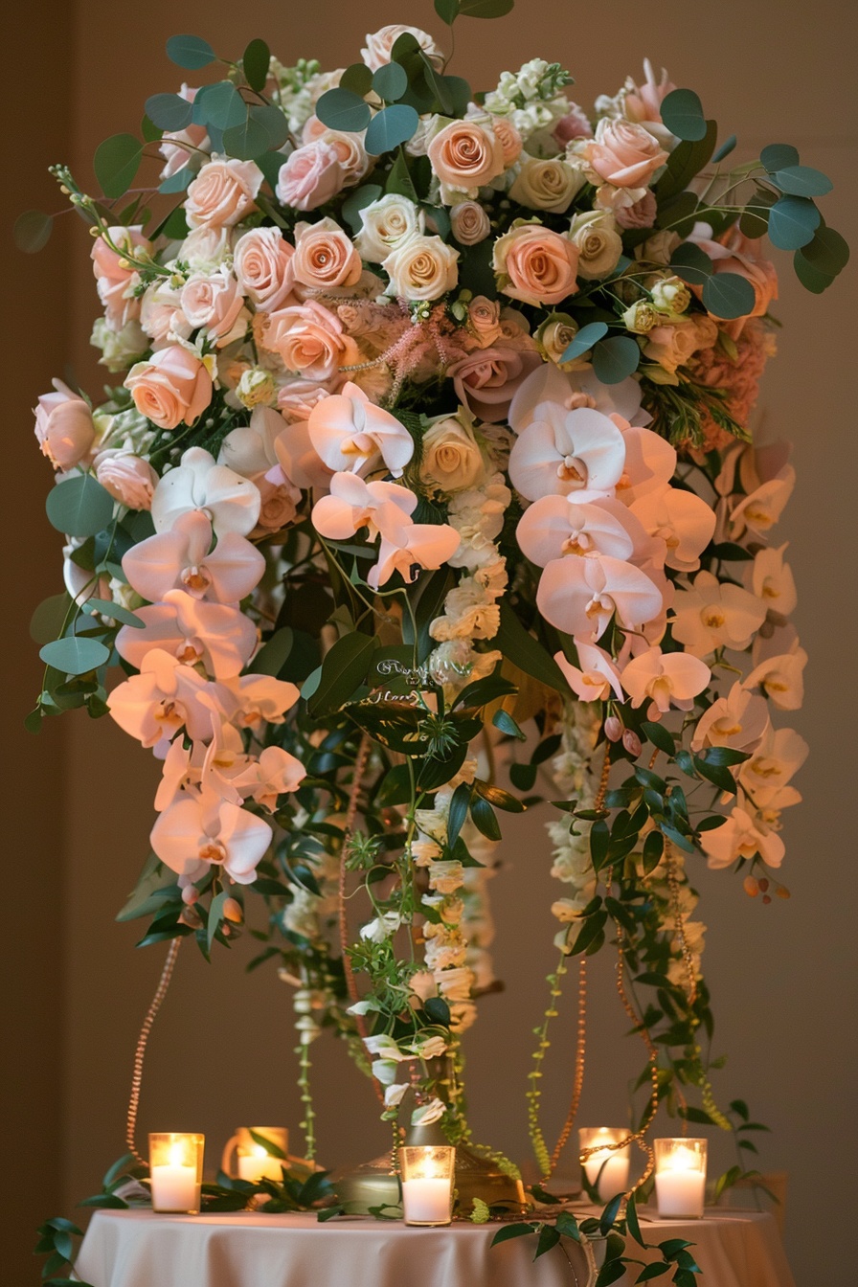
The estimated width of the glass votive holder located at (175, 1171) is 0.04 meters.
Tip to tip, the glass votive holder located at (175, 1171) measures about 0.06 meters.
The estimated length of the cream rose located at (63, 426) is 0.07 meters.
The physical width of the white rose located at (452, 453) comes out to 0.06 meters.
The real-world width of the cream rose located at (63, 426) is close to 0.04 meters.
